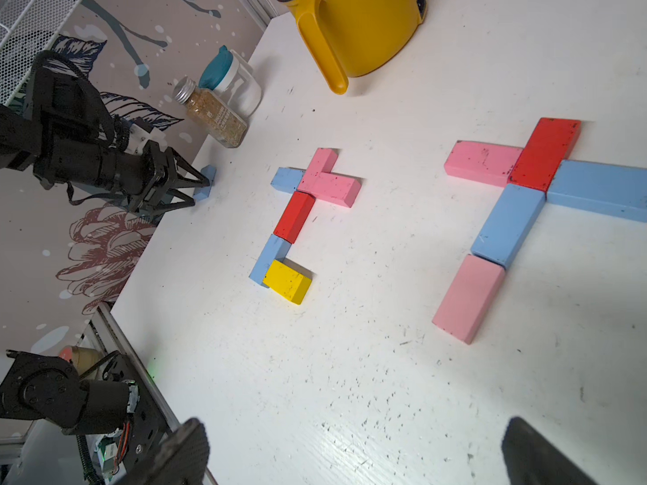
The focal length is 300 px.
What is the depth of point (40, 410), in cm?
34.0
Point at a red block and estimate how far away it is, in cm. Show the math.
Location: (550, 145)
Opposite edges: (526, 187), (564, 119)
Size in pixels = √((564 - 526)² + (187 - 119)²) = 78 px
Physical size ≈ 6.0 cm
Distance from the camera = focal length · physical size / size in pixels = 300 · 6.0 / 78 = 23.1 cm
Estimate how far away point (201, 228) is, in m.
0.523
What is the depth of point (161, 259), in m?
0.564
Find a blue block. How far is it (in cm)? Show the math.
Location: (618, 191)
Opposite edges: (601, 213), (610, 165)
Size in pixels = √((610 - 601)² + (213 - 165)²) = 49 px
Physical size ≈ 3.2 cm
Distance from the camera = focal length · physical size / size in pixels = 300 · 3.2 / 49 = 19.6 cm
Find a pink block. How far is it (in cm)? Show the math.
Location: (479, 278)
Opposite edges: (450, 334), (487, 260)
Size in pixels = √((487 - 450)² + (334 - 260)²) = 83 px
Physical size ≈ 6.0 cm
Distance from the camera = focal length · physical size / size in pixels = 300 · 6.0 / 83 = 21.7 cm
